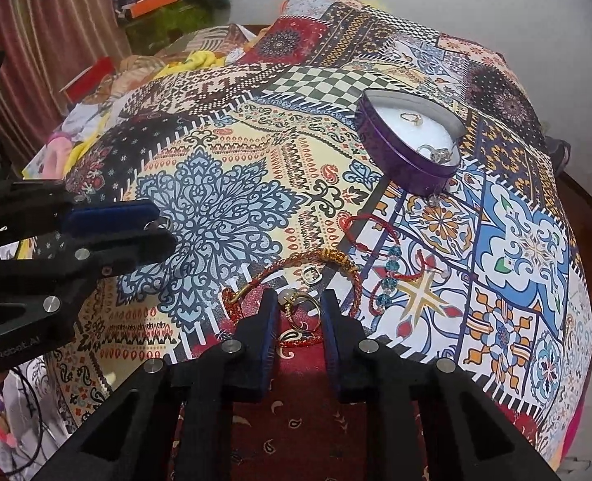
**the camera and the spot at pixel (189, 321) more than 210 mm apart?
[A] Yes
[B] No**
B

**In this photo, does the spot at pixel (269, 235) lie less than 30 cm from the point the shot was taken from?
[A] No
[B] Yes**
B

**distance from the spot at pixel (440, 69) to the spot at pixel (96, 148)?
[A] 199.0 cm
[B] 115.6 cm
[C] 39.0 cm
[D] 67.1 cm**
D

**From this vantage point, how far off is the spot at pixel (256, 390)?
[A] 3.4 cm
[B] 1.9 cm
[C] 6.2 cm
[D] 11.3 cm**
C

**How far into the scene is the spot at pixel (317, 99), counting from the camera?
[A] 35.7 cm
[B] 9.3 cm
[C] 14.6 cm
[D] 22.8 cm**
D

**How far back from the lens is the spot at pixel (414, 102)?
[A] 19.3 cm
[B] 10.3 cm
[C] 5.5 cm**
A

